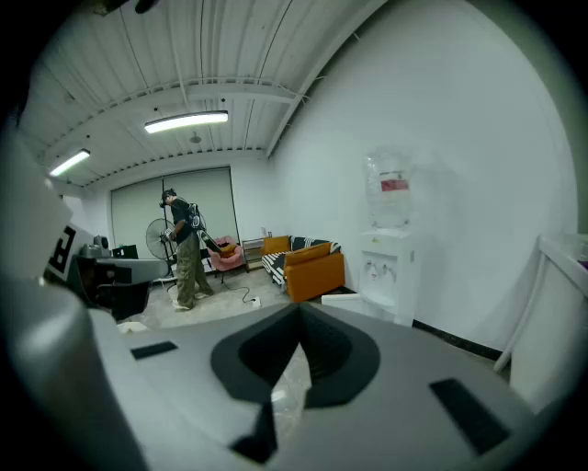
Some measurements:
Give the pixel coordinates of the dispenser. x=390, y=266
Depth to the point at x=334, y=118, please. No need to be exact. 4 ft
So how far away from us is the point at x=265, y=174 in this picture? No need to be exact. 11 ft
